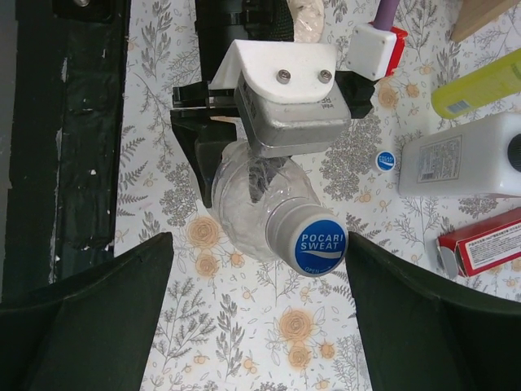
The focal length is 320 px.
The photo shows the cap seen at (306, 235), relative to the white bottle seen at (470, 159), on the left.
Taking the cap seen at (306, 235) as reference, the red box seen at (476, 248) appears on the right side in the photo.
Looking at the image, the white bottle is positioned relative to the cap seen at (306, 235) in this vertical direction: up.
